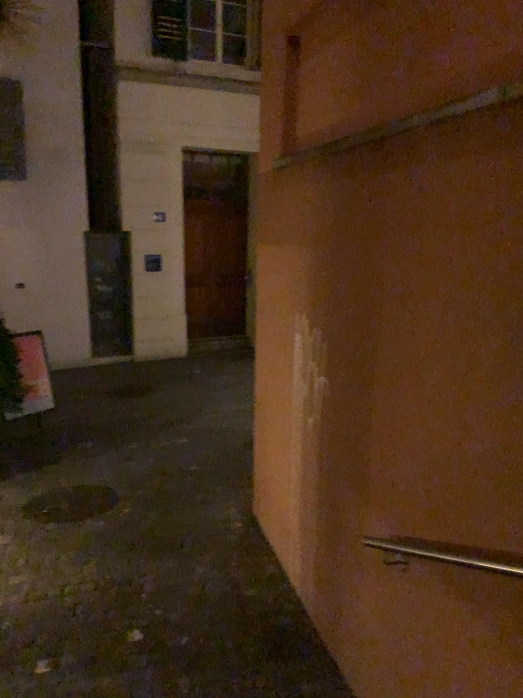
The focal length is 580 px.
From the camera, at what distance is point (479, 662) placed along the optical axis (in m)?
1.73

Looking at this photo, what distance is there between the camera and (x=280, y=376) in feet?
11.6

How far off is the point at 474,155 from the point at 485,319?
18.7 inches

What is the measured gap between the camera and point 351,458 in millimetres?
2559

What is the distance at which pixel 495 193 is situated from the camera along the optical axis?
1.59m

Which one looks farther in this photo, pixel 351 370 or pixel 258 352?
pixel 258 352

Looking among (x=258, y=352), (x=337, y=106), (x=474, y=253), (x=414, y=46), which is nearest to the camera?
(x=474, y=253)

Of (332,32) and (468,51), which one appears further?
(332,32)

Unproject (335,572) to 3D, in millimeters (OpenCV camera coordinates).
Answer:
(356, 1101, 2768)

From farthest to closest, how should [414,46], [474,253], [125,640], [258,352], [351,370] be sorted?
[258,352]
[125,640]
[351,370]
[414,46]
[474,253]

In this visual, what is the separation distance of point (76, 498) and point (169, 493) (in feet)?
2.38

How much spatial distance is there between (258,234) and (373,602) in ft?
7.50

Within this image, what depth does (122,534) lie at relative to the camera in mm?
4051

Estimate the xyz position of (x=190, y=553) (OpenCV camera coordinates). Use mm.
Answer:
(-458, 1392, 3816)

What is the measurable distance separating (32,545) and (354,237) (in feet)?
9.88

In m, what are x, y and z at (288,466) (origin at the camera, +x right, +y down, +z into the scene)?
(0.17, 0.73, 3.41)

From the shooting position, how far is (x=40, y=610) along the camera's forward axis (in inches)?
128

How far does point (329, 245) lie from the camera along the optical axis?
269 cm

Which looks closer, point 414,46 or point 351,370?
point 414,46

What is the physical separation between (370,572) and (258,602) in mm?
1150

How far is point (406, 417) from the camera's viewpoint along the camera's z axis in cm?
211

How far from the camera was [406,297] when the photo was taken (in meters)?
2.08

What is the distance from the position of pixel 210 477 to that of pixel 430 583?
3183mm
